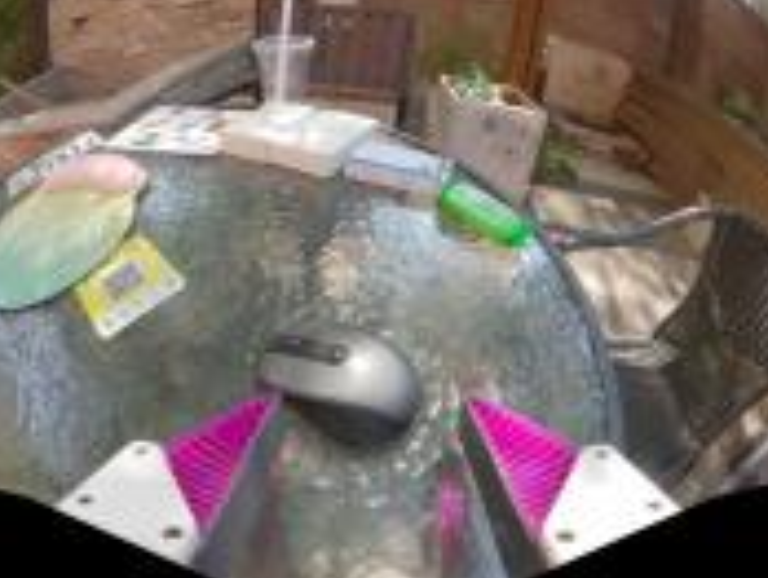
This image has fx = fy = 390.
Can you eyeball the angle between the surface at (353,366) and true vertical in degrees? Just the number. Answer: 84
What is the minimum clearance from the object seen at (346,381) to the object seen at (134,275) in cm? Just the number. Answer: 9.9
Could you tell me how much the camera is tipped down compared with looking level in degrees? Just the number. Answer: 45
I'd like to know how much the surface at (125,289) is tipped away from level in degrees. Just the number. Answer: 1
